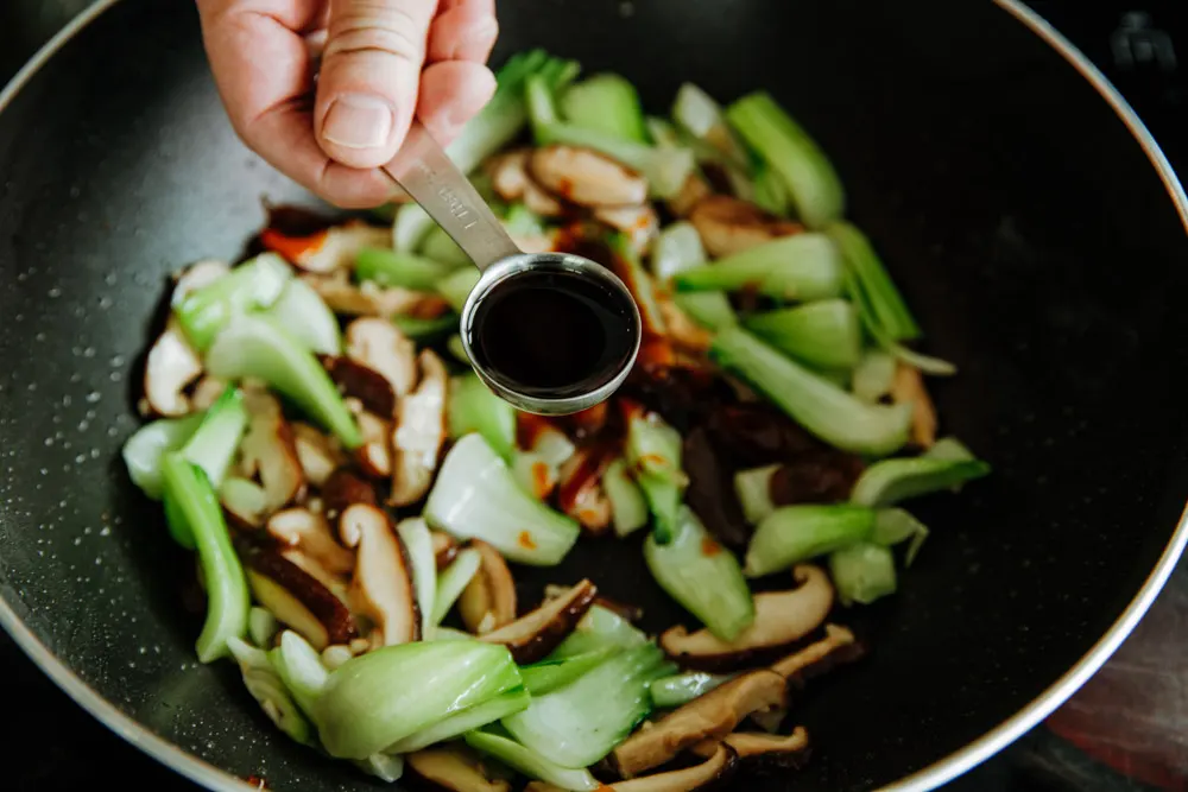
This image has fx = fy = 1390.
1. check: width of the measuring spoon handle < 3 cm? Write 1 for yes and 0 for no.
1
2. I'm about to grab the spoon bowl. How wide is it?
Approx. 4.1 cm.
3. Tell me the width of the sliced shiitake mushroom located at (764,628) in the real world.
Approx. 1.4 cm.
4. How long is the sliced shiitake mushroom located at (764,628) physically?
Approx. 4.0 cm.
5. Can you estimate how wide the dark soy sauce in spoon located at (553,334) actually is?
Approx. 3.8 cm.
